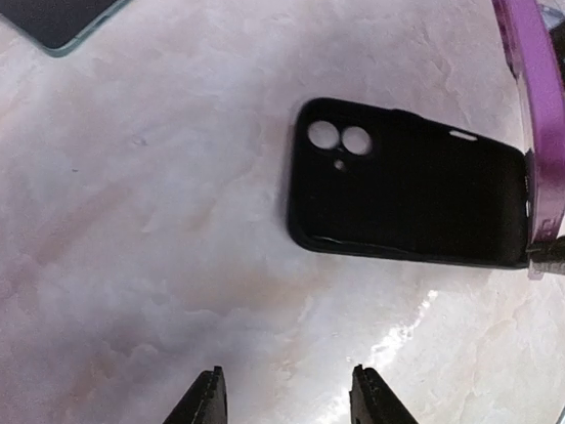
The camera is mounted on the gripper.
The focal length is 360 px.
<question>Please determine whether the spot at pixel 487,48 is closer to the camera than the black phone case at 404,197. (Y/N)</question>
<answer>N.</answer>
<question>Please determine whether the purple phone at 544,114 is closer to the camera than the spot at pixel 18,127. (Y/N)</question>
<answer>Y.</answer>
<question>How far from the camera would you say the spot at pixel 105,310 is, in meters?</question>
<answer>0.140</answer>
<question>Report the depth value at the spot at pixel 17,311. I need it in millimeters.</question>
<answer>131</answer>
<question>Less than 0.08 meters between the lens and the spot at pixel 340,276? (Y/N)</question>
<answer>N.</answer>
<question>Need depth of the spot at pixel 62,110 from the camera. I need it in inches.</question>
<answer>6.3</answer>
